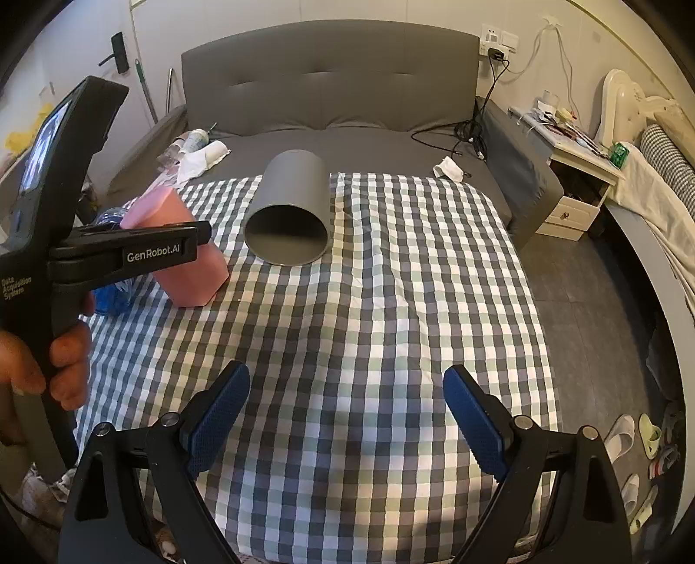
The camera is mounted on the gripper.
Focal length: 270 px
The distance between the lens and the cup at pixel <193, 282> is 7.6 in.
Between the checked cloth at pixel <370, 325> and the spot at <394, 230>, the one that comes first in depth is the checked cloth at pixel <370, 325>.
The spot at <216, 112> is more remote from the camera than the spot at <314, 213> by 24.4 in.
